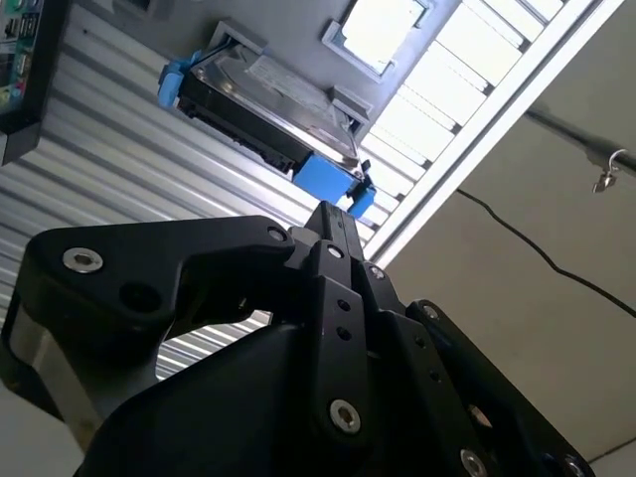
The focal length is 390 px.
From where this photo was taken, how far away is the point at (333,213)?
Answer: Approximately 6.1 inches.
By how much does the camera's distance to the surface at (534,281) exceed its distance to the disk at (269,99)?
Answer: Approximately 49.5 inches.
Distance from camera: which is greater, the surface at (616,330) or the surface at (183,173)?
Answer: The surface at (616,330).
What's the z-distance of the surface at (544,390) from the camera?
Answer: Approximately 71.4 inches.
Camera-to-surface at (178,398) range?
Answer: Approximately 2.4 inches.
Length of the straight line joining the point at (333,213) and the disk at (269,99)?
Answer: Approximately 3.4 inches.
Please tell me the depth of the surface at (125,42) as seen from the camera.
Answer: Approximately 12.1 inches.
What distance separates the surface at (534,281) from the surface at (27,18)?
Answer: Approximately 62.9 inches.
